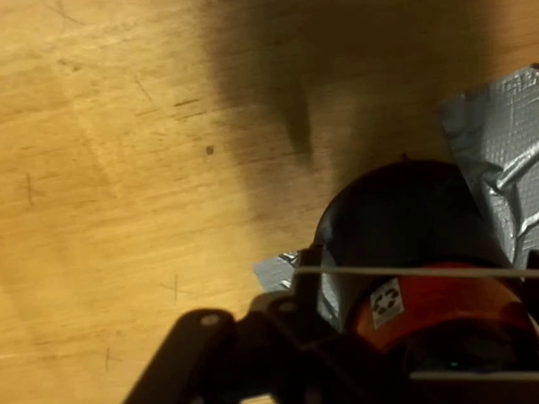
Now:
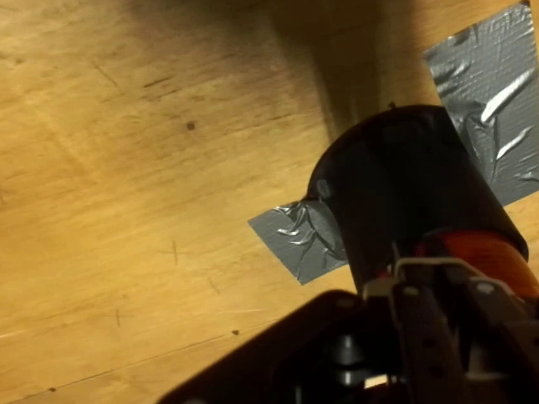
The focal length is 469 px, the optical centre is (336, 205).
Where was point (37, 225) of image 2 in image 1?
[54, 234]
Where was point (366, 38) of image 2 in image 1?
[380, 84]
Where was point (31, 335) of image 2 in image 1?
[20, 362]
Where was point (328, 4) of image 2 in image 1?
[346, 48]
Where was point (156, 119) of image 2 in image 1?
[180, 139]
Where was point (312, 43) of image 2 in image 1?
[329, 83]
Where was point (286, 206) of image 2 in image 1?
[292, 253]
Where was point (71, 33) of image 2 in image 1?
[123, 49]
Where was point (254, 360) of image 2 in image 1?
on the gripper
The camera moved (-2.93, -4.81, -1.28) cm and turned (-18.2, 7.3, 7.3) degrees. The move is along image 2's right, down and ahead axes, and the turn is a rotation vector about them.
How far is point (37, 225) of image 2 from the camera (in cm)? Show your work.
In image 1: (54, 234)
Lens distortion: small
With the camera's turn undone = (54, 234) rotated by (18.2, -7.3, -7.3) degrees = (-45, 123)
Parallax in y = 123 - 225 = -102 px
Pixels from centre = 123 - 205 = -82 px
Depth = (focal length · move down - pixels from centre · move ahead) / parallax = (469 · (-4.81) - (-82) · (-1.28)) / (-102) = (-2255.89 - 104.96) / (-102) = -2360.85 / (-102) = 23.1 cm
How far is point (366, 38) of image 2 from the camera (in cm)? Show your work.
In image 1: (380, 84)
Lens distortion: small
With the camera's turn undone = (380, 84) rotated by (18.2, -7.3, -7.3) degrees = (293, -97)
Parallax in y = -97 - 38 = -135 px
Pixels from centre = -97 - 205 = -302 px
Depth = (focal length · move down - pixels from centre · move ahead) / parallax = (469 · (-4.81) - (-302) · (-1.28)) / (-135) = (-2255.89 - 386.56) / (-135) = -2642.45 / (-135) = 19.6 cm
